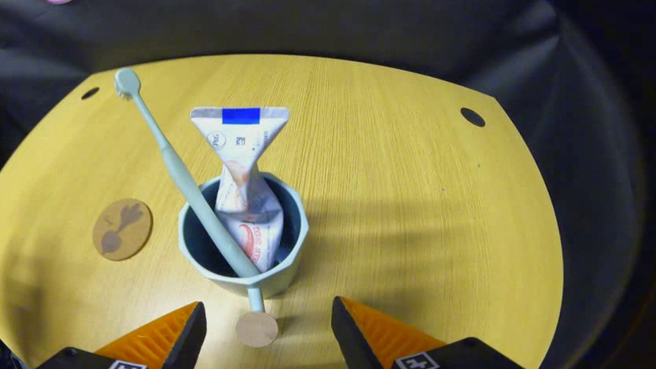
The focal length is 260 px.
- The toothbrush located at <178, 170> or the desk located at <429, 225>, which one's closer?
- The toothbrush.
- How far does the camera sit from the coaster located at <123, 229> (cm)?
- Around 20.2 cm.
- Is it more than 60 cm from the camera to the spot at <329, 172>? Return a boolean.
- False
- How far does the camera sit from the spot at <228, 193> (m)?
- Around 0.136 m.
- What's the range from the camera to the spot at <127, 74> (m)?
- Around 0.103 m.
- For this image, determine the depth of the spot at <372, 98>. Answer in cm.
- Around 40.5 cm.
